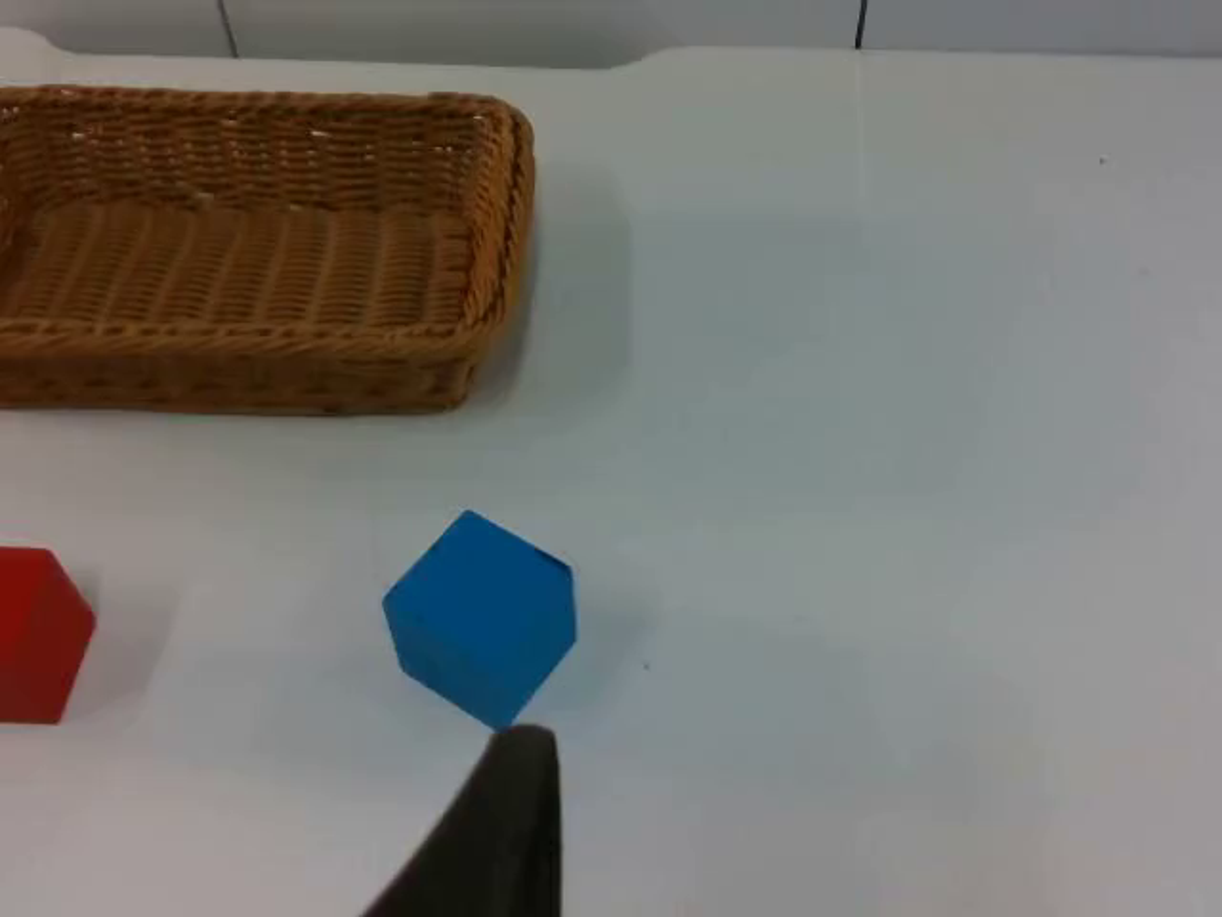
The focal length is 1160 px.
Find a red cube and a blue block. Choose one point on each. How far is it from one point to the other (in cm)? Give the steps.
Red cube: at (44, 612), depth ≈ 42.1 cm
Blue block: at (482, 616), depth ≈ 40.9 cm
Gap across the image ≈ 15.7 cm
Depth gap = 42.1 - 40.9 = 1.2 cm
Total distance = sqrt(gap across the image^2 + depth gap^2) = sqrt(15.7^2 + 1.2^2) = 15.7 cm
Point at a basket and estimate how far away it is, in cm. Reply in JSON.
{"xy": [252, 253], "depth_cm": 58.3}
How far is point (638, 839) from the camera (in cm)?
40.1
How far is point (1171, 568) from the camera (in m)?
0.47
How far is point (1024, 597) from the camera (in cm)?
46.1
